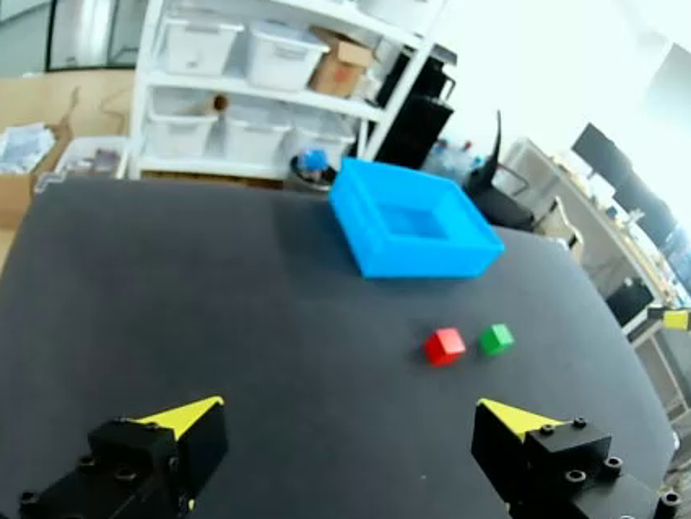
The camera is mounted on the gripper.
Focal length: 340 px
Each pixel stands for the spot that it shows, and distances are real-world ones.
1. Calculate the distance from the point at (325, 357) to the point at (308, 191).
122cm.
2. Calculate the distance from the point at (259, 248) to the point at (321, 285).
8cm.
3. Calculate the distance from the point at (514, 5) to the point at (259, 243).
253cm.
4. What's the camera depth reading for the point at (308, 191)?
147cm.
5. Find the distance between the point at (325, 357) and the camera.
32cm.
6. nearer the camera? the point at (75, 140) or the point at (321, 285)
The point at (321, 285).
